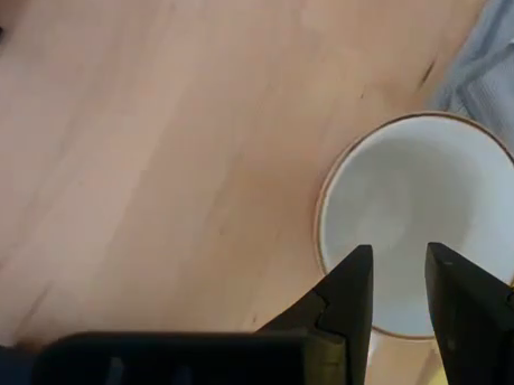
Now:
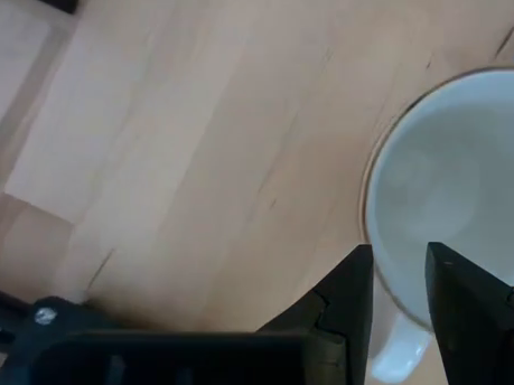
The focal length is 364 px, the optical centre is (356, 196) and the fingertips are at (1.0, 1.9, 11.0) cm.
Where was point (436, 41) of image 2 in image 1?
[368, 75]
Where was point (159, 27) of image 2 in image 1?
[97, 58]
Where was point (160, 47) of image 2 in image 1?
[98, 78]
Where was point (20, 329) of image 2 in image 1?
out of view
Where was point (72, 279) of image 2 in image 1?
[0, 320]
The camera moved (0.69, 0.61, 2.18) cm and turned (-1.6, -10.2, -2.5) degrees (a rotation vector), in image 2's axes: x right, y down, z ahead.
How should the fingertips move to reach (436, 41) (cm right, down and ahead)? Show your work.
Match in image 1: (368, 75)
Lens distortion: small
Without the rotation = (368, 75) rotated by (1.6, 10.2, 2.5) degrees = (440, 63)
Shift in y = 63 - 41 = 22 px
Pixels from centre = 63 - 196 = -133 px
Depth = (focal length · move down - pixels from centre · move ahead) / shift = (364 · 0.61 - (-133) · 2.18) / 22 = (222.04 - (-289.94)) / 22 = 511.98 / 22 = 23.3 cm
Right of the camera = (x - centre x) · depth / focal length = (436 - 356) · 23.3 / 364 = 5.1 cm
Down from the camera = (y - centre y) · depth / focal length = (41 - 196) · 23.3 / 364 = -9.9 cm
From the fingertips = (right, down, depth) - fingertips = (5.1, -9.9, 23.3) - (1.0, 1.9, 11.0) = (4.1, -11.8, 12.3) cm
Would the fingertips close on that exact spot? no
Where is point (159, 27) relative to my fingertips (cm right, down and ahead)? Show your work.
Match in image 1: (97, 58)
Lens distortion: small
Without the rotation = (97, 58) rotated by (1.6, 10.2, 2.5) degrees = (188, 52)
Shift in x = 188 - 159 = 29 px
Pixels from centre = 188 - 356 = -168 px
Depth = (focal length · move right - pixels from centre · move ahead) / shift = (364 · 0.69 - (-168) · 2.18) / 29 = (251.16 - (-366.24)) / 29 = 617.4 / 29 = 21.3 cm
Right of the camera ≈ -11.7 cm
Down from the camera ≈ -10.0 cm
From the fingertips = (right, down, depth) - fingertips = (-11.7, -10.0, 21.3) - (1.0, 1.9, 11.0) = (-12.7, -11.9, 10.3) cm
Would the fingertips close on that exact spot? no
